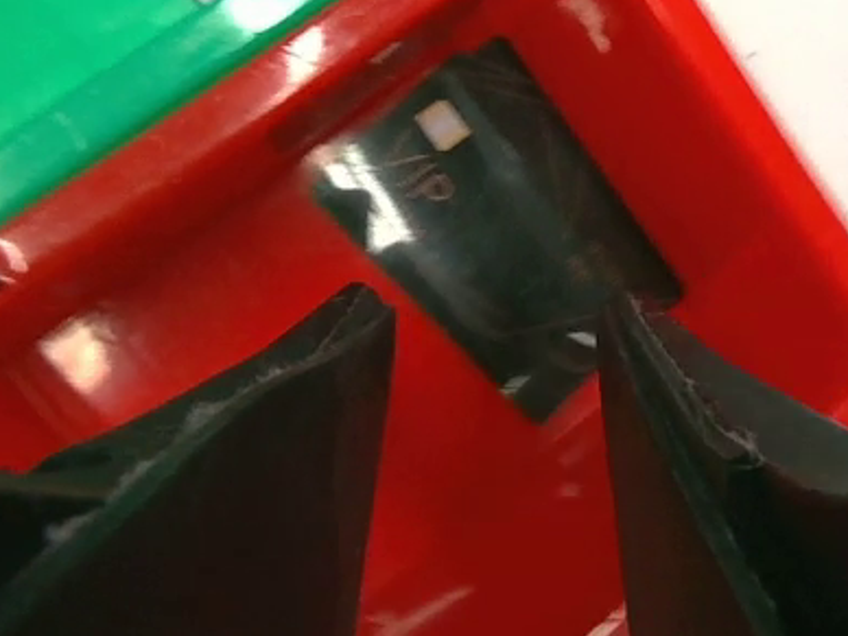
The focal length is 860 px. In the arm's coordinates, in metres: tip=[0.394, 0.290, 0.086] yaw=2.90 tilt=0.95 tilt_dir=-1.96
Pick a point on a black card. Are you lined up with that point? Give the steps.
Black card: pixel (473, 195)
Where the gripper would land if it went straight down: (441, 291)
Gap right in the picture: about 0.007 m
Gap up in the picture: about 0.024 m
Picture right, in the arm's axes = (cos(yaw), sin(yaw)) = (cos(2.90), sin(2.90)) = (-0.971, 0.239)
Picture up, in the arm's axes = (-sin(yaw), cos(yaw)) = (-0.239, -0.971)
Move = gap right * picture right + gap up * picture up = 0.007 * (-0.971, 0.239) + 0.024 * (-0.239, -0.971) = (-0.013, -0.022) m
New position = tip + move = (0.394, 0.290) + (-0.013, -0.022) = (0.381, 0.268) m
Length of the move = sqrt((-0.013)^2 + (-0.022)^2) = 0.026 m
Lined up (within 0.02 m)? 0.026 >= 0.02, so no
